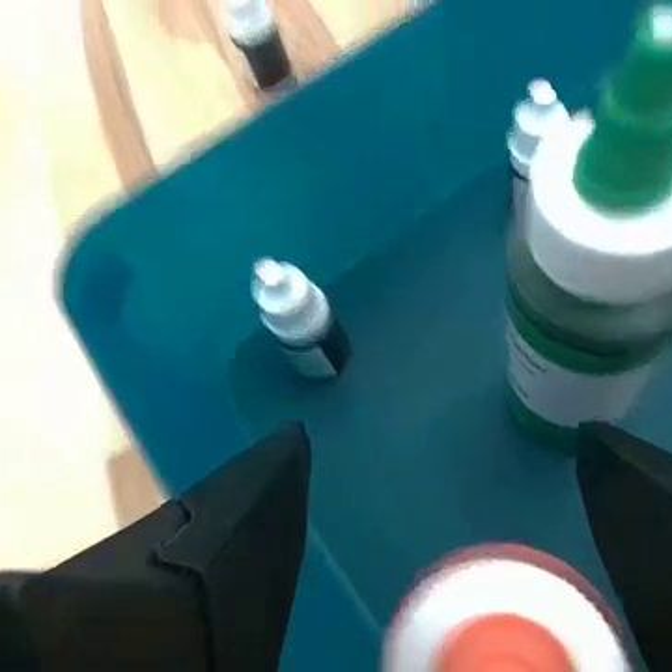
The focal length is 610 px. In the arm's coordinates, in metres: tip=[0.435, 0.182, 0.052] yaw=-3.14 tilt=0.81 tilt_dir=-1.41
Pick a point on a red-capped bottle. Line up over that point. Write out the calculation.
Red-capped bottle: at (499, 613)
Going straight down, the gripper lands at: (460, 506)
Offset right in the picture ≈ 0.008 m
Offset up in the picture ≈ -0.028 m
Picture right, in the arm's axes = (cos(yaw), sin(yaw)) = (cos(-3.14), sin(-3.14)) = (-1.000, -0.002)
Picture up, in the arm's axes = (-sin(yaw), cos(yaw)) = (0.002, -1.000)
Move = offset right × picture right + offset up × picture up = 0.008 × (-1.000, -0.002) + (-0.028) × (0.002, -1.000) = (-0.008, 0.028) m
New position = tip + move = (0.435, 0.182) + (-0.008, 0.028) = (0.427, 0.210) m
Distance to move = √((-0.008)² + 0.028²) = 0.029 m
Lined up to begin with (within 0.02 m)? 0.029 ≥ 0.02, so no
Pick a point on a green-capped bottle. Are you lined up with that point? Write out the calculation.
Green-capped bottle: at (605, 277)
Going straight down, the gripper lands at: (460, 506)
Offset right in the picture ≈ 0.027 m
Offset up in the picture ≈ 0.018 m
Picture right, in the arm's axes = (cos(yaw), sin(yaw)) = (cos(-3.14), sin(-3.14)) = (-1.000, -0.002)
Picture up, in the arm's axes = (-sin(yaw), cos(yaw)) = (0.002, -1.000)
Move = offset right × picture right + offset up × picture up = 0.027 × (-1.000, -0.002) + 0.018 × (0.002, -1.000) = (-0.027, -0.018) m
New position = tip + move = (0.435, 0.182) + (-0.027, -0.018) = (0.408, 0.164) m
Distance to move = √((-0.027)² + (-0.018)²) = 0.032 m
Lined up (within 0.02 m)? 0.032 ≥ 0.02, so no
